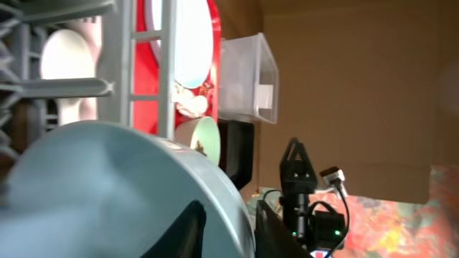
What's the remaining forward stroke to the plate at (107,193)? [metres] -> About 0.046 m along the axis.
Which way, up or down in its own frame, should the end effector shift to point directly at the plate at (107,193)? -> The gripper should go down.
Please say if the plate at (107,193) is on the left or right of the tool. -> Going by the photo, left.
